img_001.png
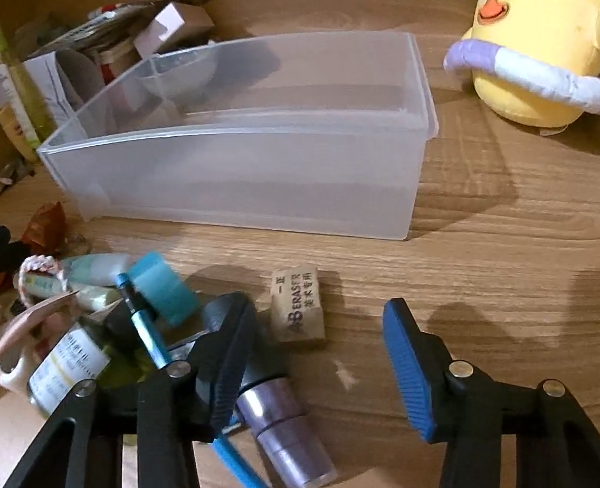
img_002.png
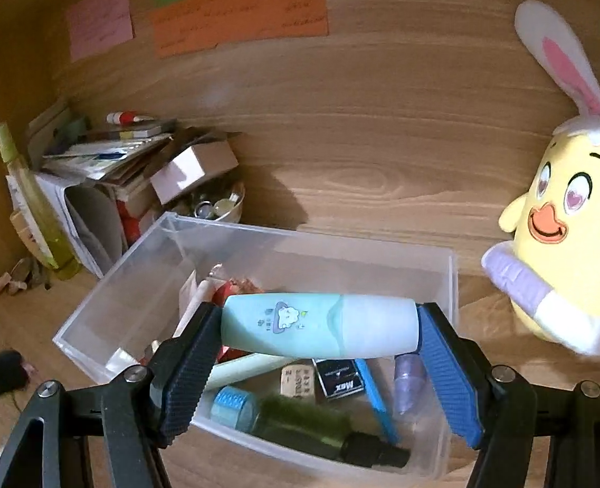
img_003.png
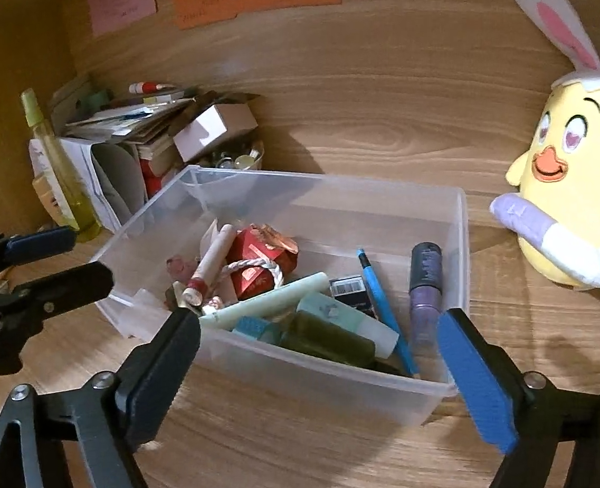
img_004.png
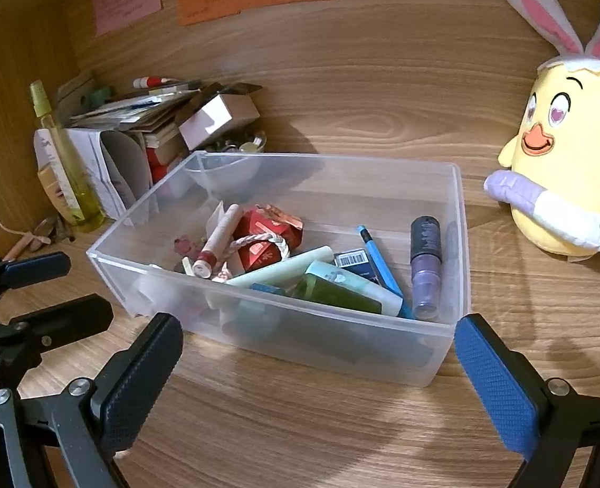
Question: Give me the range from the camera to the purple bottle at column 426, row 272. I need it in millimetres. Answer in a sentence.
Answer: From the look of it, the purple bottle at column 426, row 272 is 226 mm from the camera.

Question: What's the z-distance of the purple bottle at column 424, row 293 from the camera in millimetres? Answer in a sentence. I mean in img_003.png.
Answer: The purple bottle at column 424, row 293 has a depth from the camera of 219 mm.

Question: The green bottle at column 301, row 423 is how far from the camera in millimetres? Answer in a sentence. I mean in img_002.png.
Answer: Looking through the camera, the green bottle at column 301, row 423 is about 172 mm away.

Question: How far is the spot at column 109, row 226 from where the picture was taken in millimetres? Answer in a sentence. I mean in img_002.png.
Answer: The depth at the spot at column 109, row 226 is 323 mm.

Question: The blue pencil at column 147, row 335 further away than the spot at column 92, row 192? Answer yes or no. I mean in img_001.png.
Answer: no

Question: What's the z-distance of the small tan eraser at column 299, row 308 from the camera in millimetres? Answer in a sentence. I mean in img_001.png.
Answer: The distance from the camera to the small tan eraser at column 299, row 308 is 148 mm.

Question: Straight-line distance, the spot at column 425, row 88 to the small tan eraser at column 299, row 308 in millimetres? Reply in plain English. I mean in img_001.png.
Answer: Straight-line distance, the spot at column 425, row 88 to the small tan eraser at column 299, row 308: 124 mm.

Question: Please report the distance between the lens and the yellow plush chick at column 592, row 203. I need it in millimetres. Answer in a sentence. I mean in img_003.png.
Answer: The depth at the yellow plush chick at column 592, row 203 is 150 mm.

